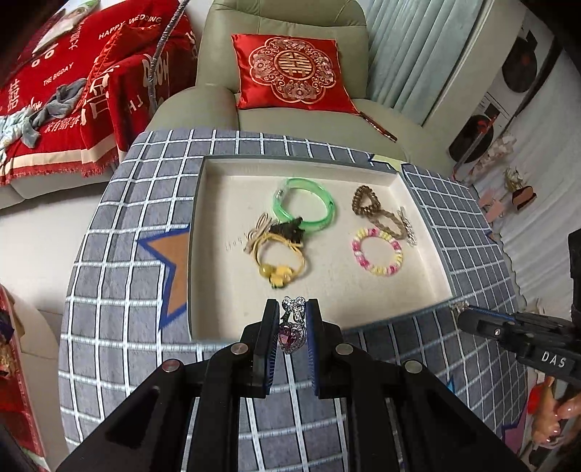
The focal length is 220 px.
The camera depth at the spot at (169, 406) is five centimetres.
Measured from the camera, the farther of the spot at (217, 74) and the spot at (326, 403) is the spot at (217, 74).
The spot at (423, 311) appears at a camera distance of twenty centimetres.
Comparing the spot at (424, 273) with the spot at (272, 277), the nearer to the camera is the spot at (272, 277).
Between the spot at (272, 277) and the spot at (217, 74), the distance is eighty-eight centimetres.
The estimated depth of the spot at (333, 242) from the camera is twenty-five centimetres.
